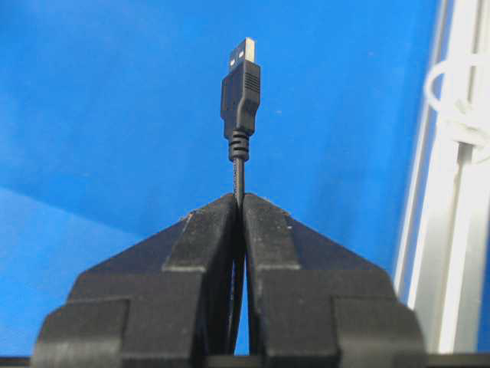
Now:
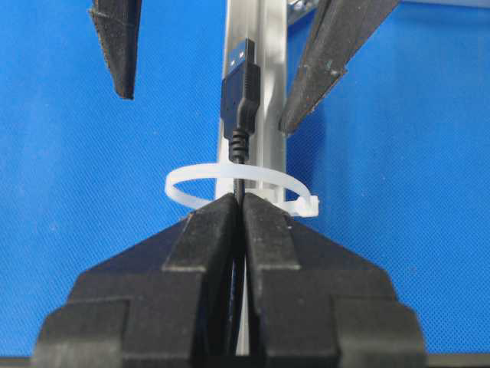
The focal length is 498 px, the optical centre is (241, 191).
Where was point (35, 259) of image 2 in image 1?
[260, 115]
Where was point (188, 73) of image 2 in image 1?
out of view
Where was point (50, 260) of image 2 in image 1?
[274, 118]
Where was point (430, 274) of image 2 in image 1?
out of view
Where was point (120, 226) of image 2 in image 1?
[336, 103]
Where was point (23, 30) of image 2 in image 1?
out of view
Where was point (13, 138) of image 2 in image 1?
[246, 14]
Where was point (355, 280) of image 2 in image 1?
on the gripper
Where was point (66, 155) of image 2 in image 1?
[292, 36]
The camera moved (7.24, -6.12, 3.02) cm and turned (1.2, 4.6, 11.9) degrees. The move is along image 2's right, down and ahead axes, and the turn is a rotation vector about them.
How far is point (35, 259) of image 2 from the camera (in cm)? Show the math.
Match in image 1: (260, 115)
Lens distortion: small
With the camera's turn undone = (260, 115) rotated by (-1.2, -4.6, -11.9) degrees = (205, 127)
Disparity in x = 205 - 35 = 170 px
Pixels from centre = 205 - 241 = -36 px
Depth = (focal length * move right - pixels from centre * move ahead) / disparity = (498 * 7.24 - (-36) * 3.02) / 170 = (3605.52 - (-108.72)) / 170 = 3714.24 / 170 = 21.8 cm
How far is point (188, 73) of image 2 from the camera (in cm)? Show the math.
Match in image 1: out of view, so can't triangulate
Estimated depth: about 25.5 cm
